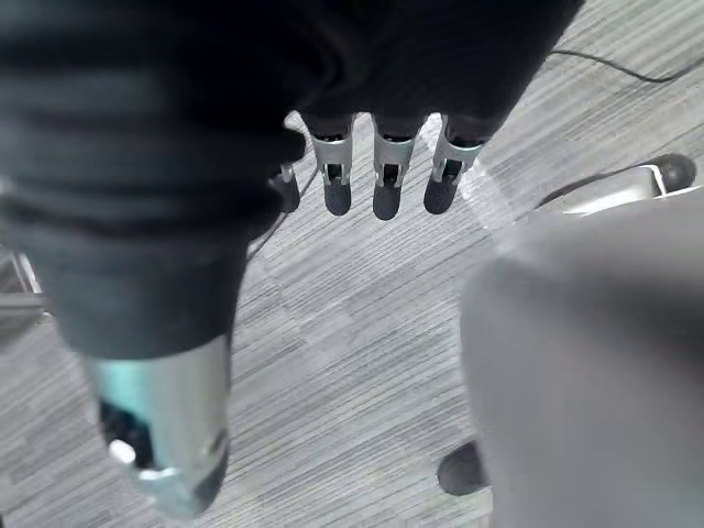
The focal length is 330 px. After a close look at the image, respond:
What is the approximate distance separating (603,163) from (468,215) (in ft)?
0.708

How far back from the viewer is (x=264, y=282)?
2.169 feet

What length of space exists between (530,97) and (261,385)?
27.65 inches

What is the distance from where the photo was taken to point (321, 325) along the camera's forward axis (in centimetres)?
63.1

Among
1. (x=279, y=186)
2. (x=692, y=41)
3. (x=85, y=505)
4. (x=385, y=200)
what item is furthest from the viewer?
(x=85, y=505)

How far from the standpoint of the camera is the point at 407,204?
599 mm

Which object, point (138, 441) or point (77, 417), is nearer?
point (138, 441)

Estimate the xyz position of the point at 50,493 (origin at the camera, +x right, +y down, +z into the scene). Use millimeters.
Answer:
(-670, 493, 741)

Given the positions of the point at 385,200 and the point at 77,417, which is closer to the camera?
the point at 385,200

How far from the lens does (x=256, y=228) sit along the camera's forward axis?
6.1 cm

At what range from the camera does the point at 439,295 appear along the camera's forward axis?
0.584 metres

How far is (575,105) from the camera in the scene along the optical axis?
0.536m

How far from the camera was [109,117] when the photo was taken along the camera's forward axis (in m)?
0.042

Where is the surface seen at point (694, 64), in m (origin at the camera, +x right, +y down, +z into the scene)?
(0.549, -0.333, 0.499)

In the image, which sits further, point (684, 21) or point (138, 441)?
point (684, 21)

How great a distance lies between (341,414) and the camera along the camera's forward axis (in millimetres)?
616

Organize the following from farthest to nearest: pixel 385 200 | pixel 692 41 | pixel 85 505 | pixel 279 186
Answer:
pixel 85 505 → pixel 692 41 → pixel 385 200 → pixel 279 186

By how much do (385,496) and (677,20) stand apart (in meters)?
0.924

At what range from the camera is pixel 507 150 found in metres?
0.558

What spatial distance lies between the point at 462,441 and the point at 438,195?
539mm

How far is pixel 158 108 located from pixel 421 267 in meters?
0.571

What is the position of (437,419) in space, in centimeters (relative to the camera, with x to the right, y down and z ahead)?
(16.1, 24.5, 57.3)
